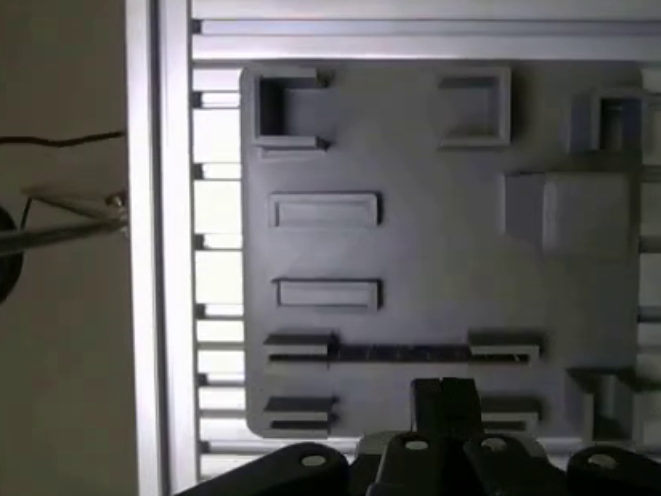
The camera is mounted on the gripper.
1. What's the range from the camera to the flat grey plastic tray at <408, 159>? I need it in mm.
338
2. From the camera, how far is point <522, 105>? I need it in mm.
329
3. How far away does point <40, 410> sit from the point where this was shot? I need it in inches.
48.6
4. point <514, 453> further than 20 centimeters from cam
nope
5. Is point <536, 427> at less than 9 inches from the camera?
nope
